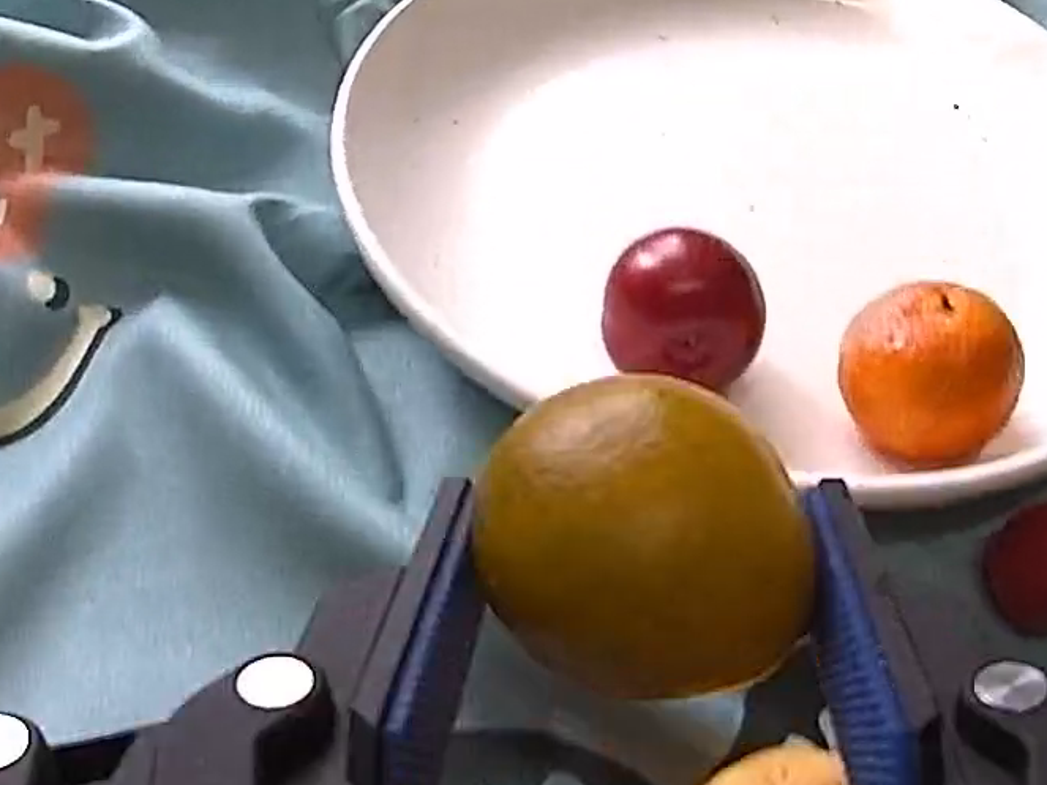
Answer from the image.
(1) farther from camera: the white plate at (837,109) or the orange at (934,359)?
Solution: the white plate
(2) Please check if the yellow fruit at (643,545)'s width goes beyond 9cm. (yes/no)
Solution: no
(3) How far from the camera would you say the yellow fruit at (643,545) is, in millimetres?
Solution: around 97mm
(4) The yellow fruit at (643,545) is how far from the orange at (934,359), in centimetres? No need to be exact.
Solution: around 13cm
